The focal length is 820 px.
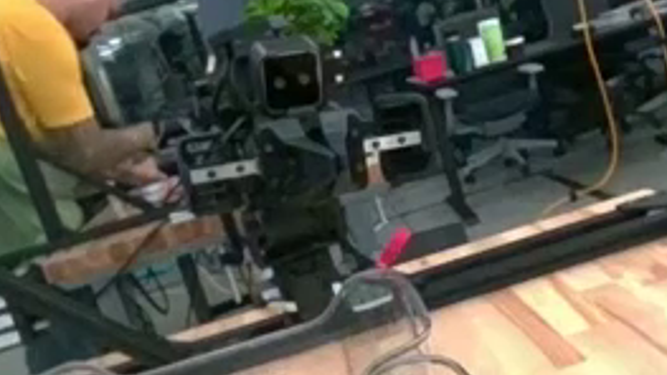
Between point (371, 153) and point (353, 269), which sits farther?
point (353, 269)

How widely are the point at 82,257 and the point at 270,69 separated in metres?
1.272

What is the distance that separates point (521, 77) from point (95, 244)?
3831mm

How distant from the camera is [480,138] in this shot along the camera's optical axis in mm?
5466

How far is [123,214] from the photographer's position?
2.061m

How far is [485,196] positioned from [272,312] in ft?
14.283

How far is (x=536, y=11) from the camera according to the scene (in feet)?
16.702

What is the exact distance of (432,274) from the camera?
2.678 ft

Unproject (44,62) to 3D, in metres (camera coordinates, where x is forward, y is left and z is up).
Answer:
(2.019, 0.675, 0.288)

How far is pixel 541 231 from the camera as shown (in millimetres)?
888

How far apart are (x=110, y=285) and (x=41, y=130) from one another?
453 millimetres

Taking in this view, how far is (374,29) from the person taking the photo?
5.185 m

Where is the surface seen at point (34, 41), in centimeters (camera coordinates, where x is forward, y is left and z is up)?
(202.5, 69.9, 33.5)

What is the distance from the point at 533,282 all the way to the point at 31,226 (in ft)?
5.041

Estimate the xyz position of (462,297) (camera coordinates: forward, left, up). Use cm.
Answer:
(76.7, -12.2, -10.4)

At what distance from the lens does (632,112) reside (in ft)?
17.387

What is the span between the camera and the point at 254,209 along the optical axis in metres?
0.615

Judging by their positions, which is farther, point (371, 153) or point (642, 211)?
point (642, 211)

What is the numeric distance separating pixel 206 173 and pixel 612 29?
15.350 ft

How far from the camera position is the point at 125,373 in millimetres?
799
